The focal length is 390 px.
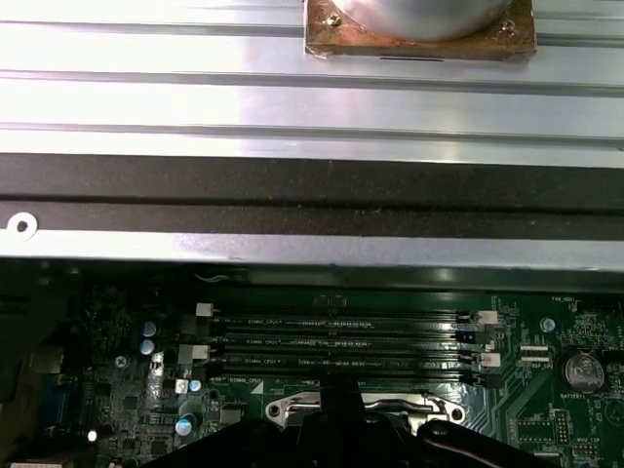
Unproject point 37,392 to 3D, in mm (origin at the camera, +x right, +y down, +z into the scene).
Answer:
(-132, 74, 185)

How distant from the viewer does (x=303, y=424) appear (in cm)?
11.0

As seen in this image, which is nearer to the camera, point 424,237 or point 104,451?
point 424,237

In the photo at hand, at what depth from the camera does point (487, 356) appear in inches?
7.41

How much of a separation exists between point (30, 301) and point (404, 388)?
0.172 metres

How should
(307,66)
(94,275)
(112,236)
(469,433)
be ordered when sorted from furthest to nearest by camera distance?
(307,66) → (94,275) → (469,433) → (112,236)

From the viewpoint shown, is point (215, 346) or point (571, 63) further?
point (571, 63)

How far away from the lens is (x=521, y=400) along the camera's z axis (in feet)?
0.657

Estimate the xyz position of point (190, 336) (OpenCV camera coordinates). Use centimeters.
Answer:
(-6.4, 5.2, 20.5)

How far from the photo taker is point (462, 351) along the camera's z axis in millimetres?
201

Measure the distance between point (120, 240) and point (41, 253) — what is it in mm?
14

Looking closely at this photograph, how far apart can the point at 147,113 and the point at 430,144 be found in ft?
0.626

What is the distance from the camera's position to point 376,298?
8.26 inches

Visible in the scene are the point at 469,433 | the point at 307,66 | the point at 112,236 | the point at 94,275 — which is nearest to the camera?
the point at 112,236

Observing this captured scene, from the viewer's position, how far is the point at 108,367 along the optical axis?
203 millimetres

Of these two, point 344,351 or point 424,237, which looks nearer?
point 424,237

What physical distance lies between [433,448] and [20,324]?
149 mm

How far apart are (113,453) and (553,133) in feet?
1.062

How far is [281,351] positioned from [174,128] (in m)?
0.163

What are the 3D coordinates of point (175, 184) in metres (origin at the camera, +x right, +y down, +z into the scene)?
(-0.023, -0.009, 0.066)

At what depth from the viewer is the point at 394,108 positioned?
260 millimetres

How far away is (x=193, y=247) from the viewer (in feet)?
0.215

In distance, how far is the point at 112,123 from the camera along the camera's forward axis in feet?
0.847
